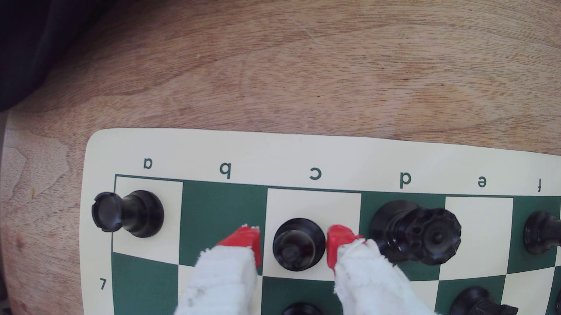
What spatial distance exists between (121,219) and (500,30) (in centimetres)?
20.1

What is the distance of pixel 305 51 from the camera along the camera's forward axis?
15.7 centimetres

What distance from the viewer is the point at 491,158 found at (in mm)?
138

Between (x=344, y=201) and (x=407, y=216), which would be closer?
(x=407, y=216)

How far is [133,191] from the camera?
0.150 m

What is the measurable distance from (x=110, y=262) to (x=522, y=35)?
24.9cm

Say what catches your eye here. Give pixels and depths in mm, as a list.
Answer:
- black rook (130, 213): 128 mm
- tall black queen (419, 232): 91 mm

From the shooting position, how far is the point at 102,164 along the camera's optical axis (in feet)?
0.520

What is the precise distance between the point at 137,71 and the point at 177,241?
8.7 cm

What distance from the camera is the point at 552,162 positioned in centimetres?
13.3

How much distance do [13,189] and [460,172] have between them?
25.6 cm

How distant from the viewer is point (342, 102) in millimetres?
151

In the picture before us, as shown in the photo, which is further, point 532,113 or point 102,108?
point 102,108

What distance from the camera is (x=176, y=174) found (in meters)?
0.153

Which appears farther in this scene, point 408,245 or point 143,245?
point 143,245

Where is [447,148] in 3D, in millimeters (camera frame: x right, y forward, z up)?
(72, 142, 4)

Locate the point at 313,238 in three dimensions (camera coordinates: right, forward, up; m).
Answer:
(0.011, 0.123, -0.028)

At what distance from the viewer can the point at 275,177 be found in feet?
0.485
